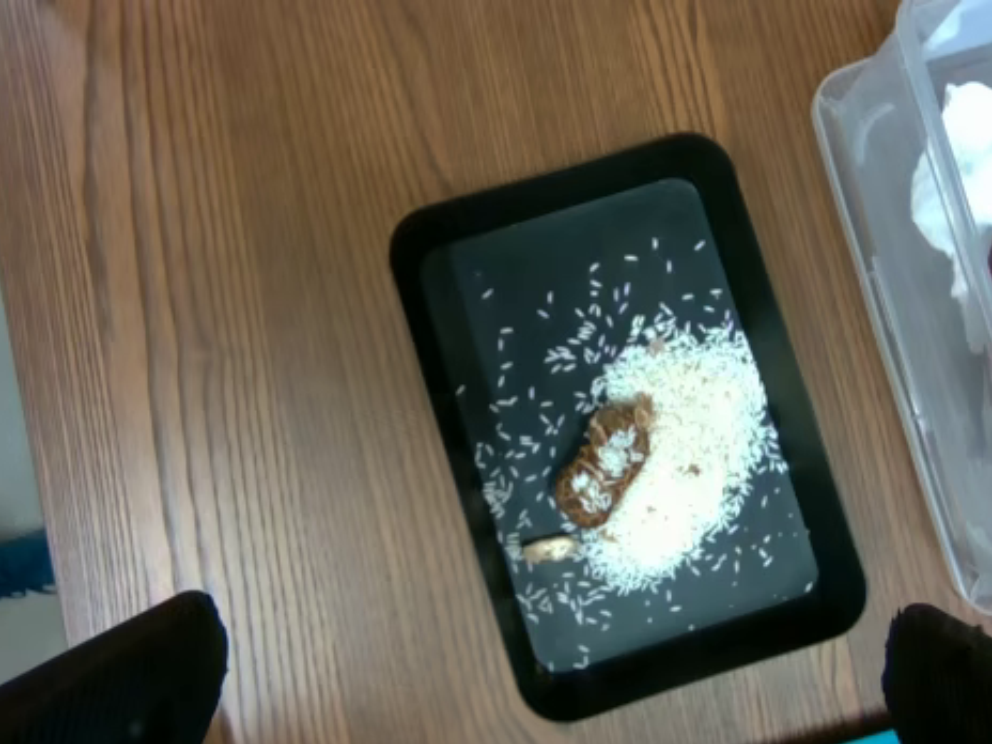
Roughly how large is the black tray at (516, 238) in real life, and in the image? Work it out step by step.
Real size ≈ 28.6 cm
Edges: (551, 176), (703, 675)
Apparent size = √((703 - 551)² + (675 - 176)²) = 522 px
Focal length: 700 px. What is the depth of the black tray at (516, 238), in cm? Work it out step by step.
Distance from the camera = focal length × real size / apparent size = 700 × 28.6 / 522 = 38.4 cm
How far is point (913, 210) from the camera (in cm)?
39.3
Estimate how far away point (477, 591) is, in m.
0.388
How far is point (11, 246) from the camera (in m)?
0.391
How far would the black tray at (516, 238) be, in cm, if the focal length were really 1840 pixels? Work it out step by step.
Distance from the camera = focal length × real size / apparent size = 1840 × 28.6 / 522 = 100.8 cm
